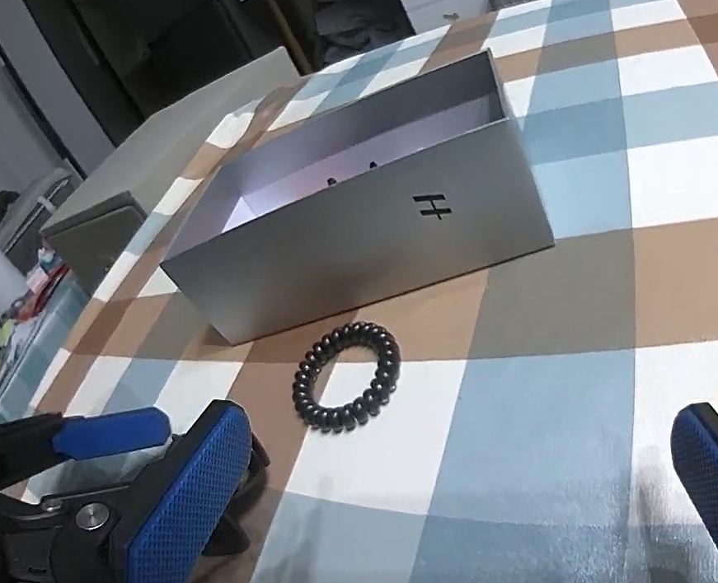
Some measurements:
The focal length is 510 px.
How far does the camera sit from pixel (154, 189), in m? 0.556 m
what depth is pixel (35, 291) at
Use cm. 100.5 cm
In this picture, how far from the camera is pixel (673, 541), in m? 0.105 m
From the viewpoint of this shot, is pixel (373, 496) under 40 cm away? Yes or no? yes
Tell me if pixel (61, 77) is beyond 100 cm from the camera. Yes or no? yes
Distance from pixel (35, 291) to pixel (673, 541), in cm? 123.0 cm
